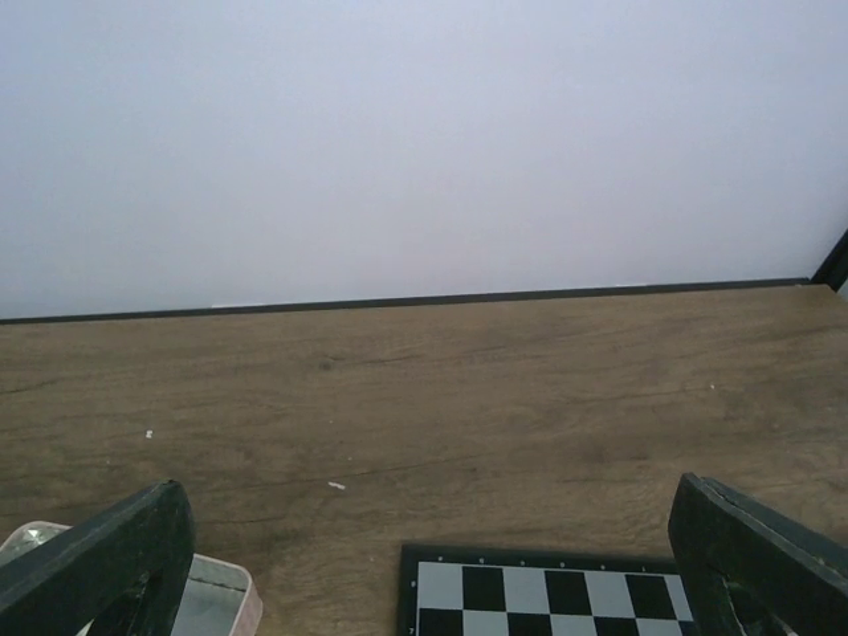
Prompt: Where does the board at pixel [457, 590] sit relative to the end effector, in its frame, along all three axes? Use a full sentence.
Response: Getting the fingertips onto the board requires moving 2.0 cm to the right, 26.6 cm down and 19.0 cm forward.

